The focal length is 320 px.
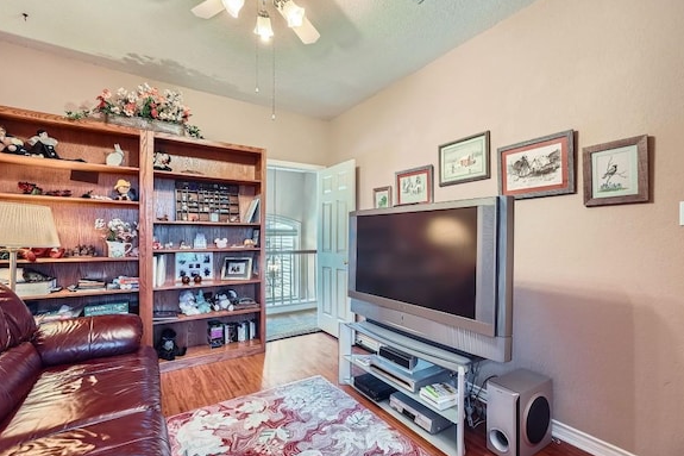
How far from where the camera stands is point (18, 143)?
235 cm

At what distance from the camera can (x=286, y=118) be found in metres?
3.86

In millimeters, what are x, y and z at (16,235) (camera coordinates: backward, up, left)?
(-1775, -43, 1823)

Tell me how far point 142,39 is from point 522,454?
3.69 metres

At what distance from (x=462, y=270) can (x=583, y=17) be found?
158 centimetres

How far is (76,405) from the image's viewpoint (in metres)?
1.31

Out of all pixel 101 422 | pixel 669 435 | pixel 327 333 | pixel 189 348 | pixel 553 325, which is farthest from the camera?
pixel 327 333

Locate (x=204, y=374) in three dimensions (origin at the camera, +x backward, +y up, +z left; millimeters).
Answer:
(-2681, -1249, 1174)

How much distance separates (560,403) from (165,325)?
3.23 m

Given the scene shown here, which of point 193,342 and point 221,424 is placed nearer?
point 221,424

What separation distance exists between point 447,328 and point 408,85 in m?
2.25

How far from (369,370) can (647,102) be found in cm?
214

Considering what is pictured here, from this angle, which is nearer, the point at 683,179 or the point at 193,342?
the point at 683,179

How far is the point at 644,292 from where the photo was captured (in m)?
1.58

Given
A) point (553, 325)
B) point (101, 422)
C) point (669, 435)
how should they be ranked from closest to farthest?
point (101, 422), point (669, 435), point (553, 325)

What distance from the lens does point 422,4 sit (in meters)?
2.08

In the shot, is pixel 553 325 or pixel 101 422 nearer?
pixel 101 422

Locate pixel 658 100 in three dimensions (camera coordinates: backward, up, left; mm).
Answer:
(-1557, 608, -1518)

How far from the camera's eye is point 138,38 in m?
2.46

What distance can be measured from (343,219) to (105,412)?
2705 millimetres

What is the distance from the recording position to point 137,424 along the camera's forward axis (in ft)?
3.98

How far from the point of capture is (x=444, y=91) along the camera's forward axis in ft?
8.75

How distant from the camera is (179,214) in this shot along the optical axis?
309 cm
